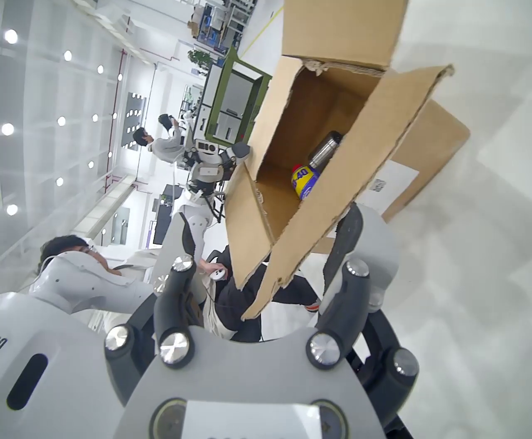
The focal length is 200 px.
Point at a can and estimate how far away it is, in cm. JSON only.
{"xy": [304, 176], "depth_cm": 38.6}
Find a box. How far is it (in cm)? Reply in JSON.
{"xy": [372, 110], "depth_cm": 17.0}
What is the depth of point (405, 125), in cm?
13.8
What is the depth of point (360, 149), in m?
0.174
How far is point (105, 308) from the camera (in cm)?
48.3
